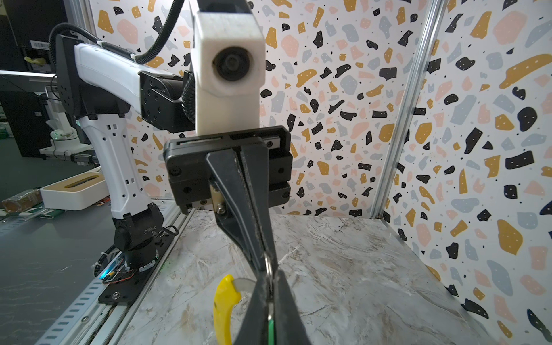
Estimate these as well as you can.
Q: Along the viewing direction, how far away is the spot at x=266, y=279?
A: 8.7 centimeters
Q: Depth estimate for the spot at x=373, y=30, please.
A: 61.5 centimeters
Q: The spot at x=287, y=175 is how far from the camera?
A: 18.7 centimeters
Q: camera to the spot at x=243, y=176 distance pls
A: 13.2 centimeters
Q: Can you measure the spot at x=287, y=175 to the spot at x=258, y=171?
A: 5.9 centimeters
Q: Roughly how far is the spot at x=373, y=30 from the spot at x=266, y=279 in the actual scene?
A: 77.6 centimeters
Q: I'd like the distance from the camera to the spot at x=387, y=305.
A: 44.1 centimeters
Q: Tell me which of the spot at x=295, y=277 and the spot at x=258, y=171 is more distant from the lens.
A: the spot at x=295, y=277
